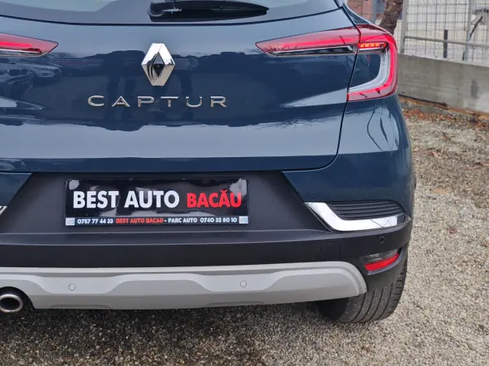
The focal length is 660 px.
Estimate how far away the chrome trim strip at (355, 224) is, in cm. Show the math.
Edges: (307, 207), (400, 221)
True size ≈ 28.0 cm
Size in the image = √((400 - 307)² + (221 - 207)²) = 94 px
Distance = focal length × true size / size in the image = 660 × 28.0 / 94 = 196.6 cm
